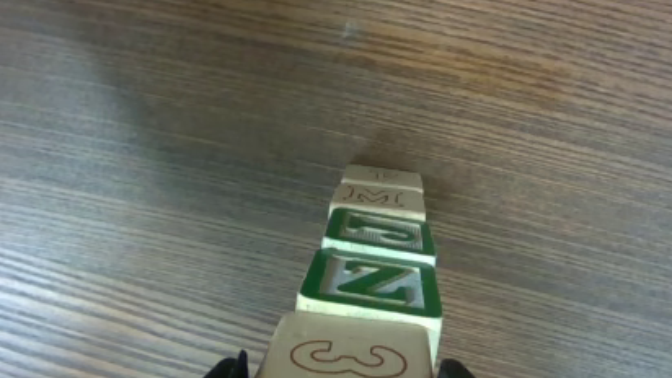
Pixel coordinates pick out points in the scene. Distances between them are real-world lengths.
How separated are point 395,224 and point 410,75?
81 millimetres

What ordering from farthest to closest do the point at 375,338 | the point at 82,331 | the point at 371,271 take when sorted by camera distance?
the point at 82,331
the point at 371,271
the point at 375,338

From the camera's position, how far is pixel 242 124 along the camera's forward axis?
0.732 feet

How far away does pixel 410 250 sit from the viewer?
0.14 metres

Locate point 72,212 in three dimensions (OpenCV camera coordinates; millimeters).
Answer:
(-120, 11, 241)

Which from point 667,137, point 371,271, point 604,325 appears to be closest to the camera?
point 371,271

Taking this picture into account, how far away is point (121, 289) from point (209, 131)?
0.289 feet

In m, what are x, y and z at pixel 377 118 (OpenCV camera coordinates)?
(0.017, -0.029, 0.217)

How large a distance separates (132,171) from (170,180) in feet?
0.06

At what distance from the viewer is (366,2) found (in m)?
0.21

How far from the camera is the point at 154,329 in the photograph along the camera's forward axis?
0.25 meters

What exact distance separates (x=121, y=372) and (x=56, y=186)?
9.5 cm

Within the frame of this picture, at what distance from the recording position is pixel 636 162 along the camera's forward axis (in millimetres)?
210

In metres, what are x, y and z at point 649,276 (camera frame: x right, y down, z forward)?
(0.133, 0.037, 0.220)

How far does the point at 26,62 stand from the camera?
22.7 cm

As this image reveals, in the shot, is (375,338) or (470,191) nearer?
(375,338)

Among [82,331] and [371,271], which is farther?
[82,331]

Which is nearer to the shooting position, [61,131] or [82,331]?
[61,131]

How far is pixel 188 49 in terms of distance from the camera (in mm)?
218

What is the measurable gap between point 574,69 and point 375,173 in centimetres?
8.7

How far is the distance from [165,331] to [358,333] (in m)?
0.18

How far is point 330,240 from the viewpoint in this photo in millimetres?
138

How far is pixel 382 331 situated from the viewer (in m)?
0.10
